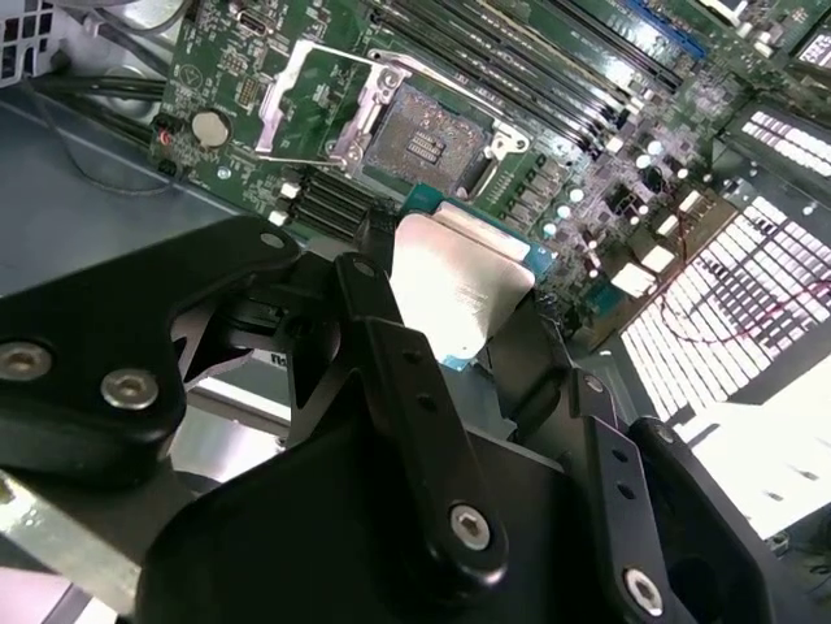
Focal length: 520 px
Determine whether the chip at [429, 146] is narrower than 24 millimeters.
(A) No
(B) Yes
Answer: A
